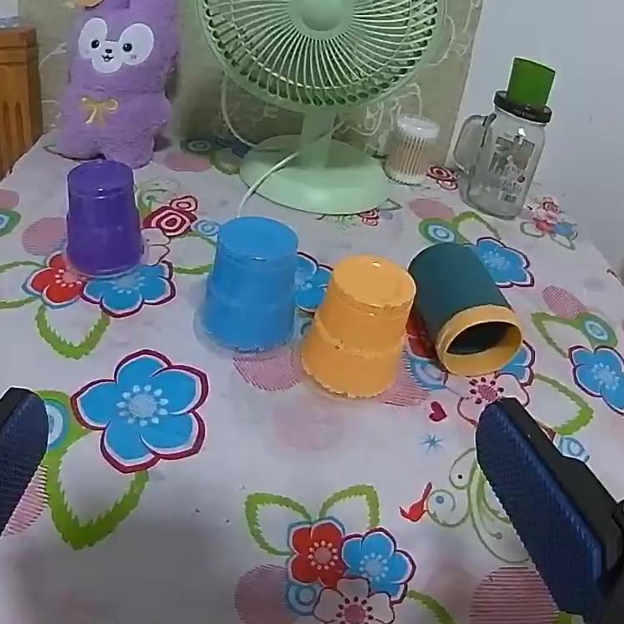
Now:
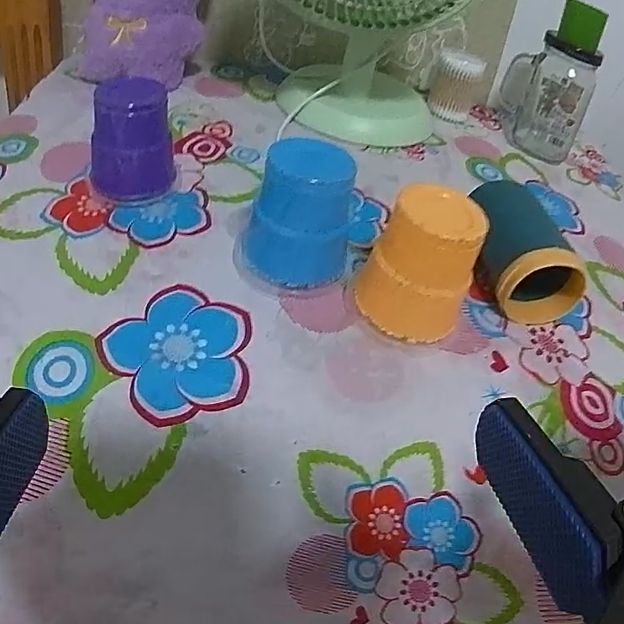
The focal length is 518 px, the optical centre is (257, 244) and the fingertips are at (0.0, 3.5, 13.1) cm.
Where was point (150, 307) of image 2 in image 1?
[119, 370]
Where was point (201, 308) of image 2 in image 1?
[164, 370]
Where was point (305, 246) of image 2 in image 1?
[253, 315]
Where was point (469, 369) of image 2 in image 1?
[407, 420]
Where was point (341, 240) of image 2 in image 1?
[288, 308]
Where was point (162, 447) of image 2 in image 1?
[127, 490]
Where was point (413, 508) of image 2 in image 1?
[350, 542]
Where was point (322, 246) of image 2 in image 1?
[269, 314]
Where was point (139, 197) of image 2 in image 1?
[110, 271]
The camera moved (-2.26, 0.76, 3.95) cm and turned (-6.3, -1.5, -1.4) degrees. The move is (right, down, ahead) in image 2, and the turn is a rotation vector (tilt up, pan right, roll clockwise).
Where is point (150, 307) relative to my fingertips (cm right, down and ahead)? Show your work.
Same point in image 1: (119, 370)
Lens distortion: too large to triangulate
Depth ≈ 30.2 cm
Right of the camera ≈ -6.4 cm
Down from the camera ≈ 3.8 cm
From the fingertips = (right, down, depth) − fingertips = (-6.4, 3.8, 30.2) − (0.0, 3.5, 13.1) = (-6.4, 0.3, 17.1) cm
Would the fingertips close on that exact spot? no
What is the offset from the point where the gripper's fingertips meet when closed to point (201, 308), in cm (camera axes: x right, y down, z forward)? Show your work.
Same point in image 1: (164, 370)
Lens distortion: too large to triangulate
Depth ≈ 30.6 cm
Right of the camera = (x − centre x) × depth ÷ focal length = (201 − 257) × 30.6 ÷ 518 = -3.3 cm
Down from the camera = (y − centre y) × depth ÷ focal length = (308 − 244) × 30.6 ÷ 518 = 3.8 cm
From the fingertips = (right, down, depth) − fingertips = (-3.3, 3.8, 30.6) − (0.0, 3.5, 13.1) = (-3.3, 0.3, 17.5) cm
Would the fingertips close on that exact spot? no
